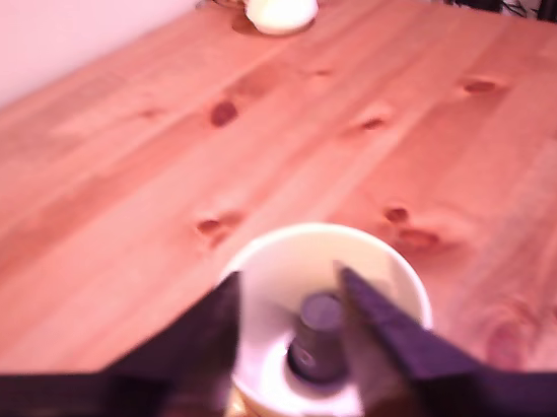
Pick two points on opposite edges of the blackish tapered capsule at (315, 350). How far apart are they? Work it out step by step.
Actual size ~ 4.3 cm
Opposite edges: (312, 295), (318, 383)
Apparent size = sqrt((318 - 312)**2 + (383 - 295)**2) = 88 px
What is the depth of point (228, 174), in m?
0.363
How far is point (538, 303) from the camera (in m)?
0.252
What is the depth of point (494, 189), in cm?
31.8
